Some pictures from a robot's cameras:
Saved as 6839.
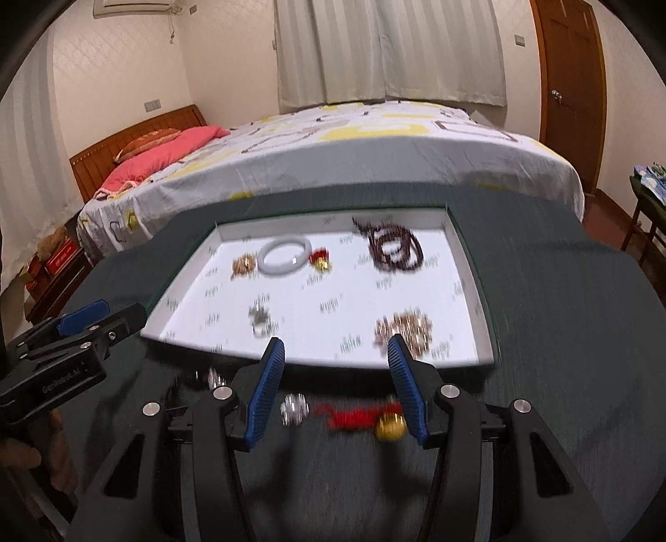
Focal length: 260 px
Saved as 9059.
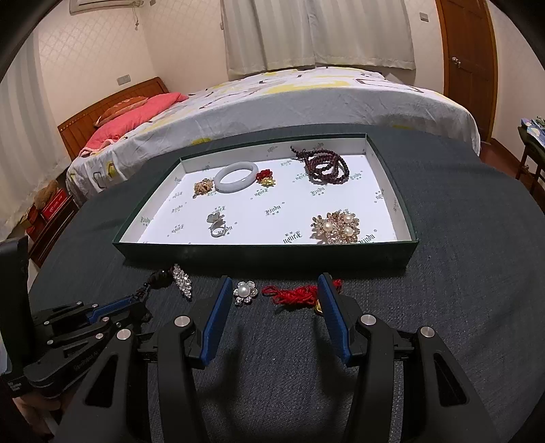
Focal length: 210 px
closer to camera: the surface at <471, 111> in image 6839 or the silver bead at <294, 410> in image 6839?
The silver bead at <294, 410> in image 6839

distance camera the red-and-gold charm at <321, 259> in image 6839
28.4 cm

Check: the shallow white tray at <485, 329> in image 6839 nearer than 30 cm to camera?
Yes

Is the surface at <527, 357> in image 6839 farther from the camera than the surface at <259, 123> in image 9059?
No

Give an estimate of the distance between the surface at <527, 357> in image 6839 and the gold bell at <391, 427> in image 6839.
12.7 cm

